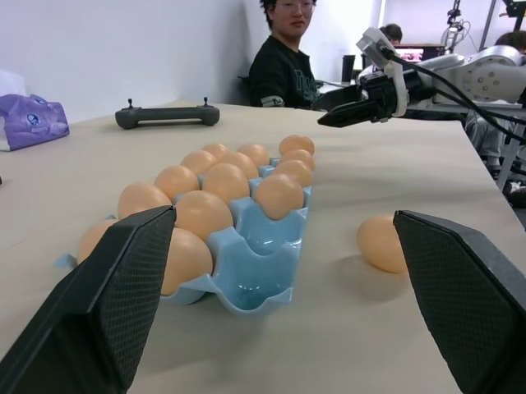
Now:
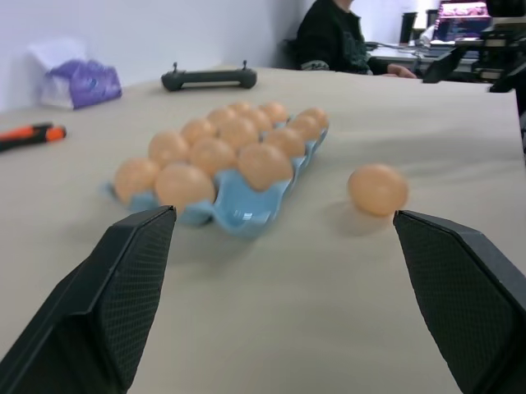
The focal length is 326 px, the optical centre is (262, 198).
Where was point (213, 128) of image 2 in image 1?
[193, 176]
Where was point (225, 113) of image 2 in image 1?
[203, 158]
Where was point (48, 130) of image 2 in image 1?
out of view
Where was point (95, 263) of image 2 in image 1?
on the gripper
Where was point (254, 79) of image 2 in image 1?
[217, 116]
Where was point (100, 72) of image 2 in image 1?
[43, 108]
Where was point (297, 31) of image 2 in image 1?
[249, 69]
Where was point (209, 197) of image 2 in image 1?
[206, 268]
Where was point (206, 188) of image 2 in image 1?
[202, 255]
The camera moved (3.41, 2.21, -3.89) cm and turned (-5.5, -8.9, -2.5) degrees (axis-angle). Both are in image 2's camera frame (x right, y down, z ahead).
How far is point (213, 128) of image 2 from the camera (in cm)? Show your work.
Same point in image 1: (193, 176)
Lens distortion: small
Without the rotation = (193, 176) rotated by (5.5, 8.9, 2.5) degrees = (246, 143)
Parallax in x = 246 − 213 = 33 px
Pixels from centre = 246 − 262 = -16 px
Depth = (focal length × move right − pixels from centre × move ahead) / parallax = (326 × 3.41 − (-16) × (-3.89)) / 33 = (1111.66 − 62.24) / 33 = 1049.42 / 33 = 31.8 cm
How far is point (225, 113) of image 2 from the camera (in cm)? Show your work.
Same point in image 1: (203, 158)
Lens distortion: small
Without the rotation = (203, 158) rotated by (5.5, 8.9, 2.5) degrees = (256, 125)
Parallax in x = 256 − 225 = 31 px
Pixels from centre = 256 − 262 = -6 px
Depth = (focal length × move right − pixels from centre × move ahead) / parallax = (326 × 3.41 − (-6) × (-3.89)) / 31 = (1111.66 − 23.34) / 31 = 1088.32 / 31 = 35.1 cm
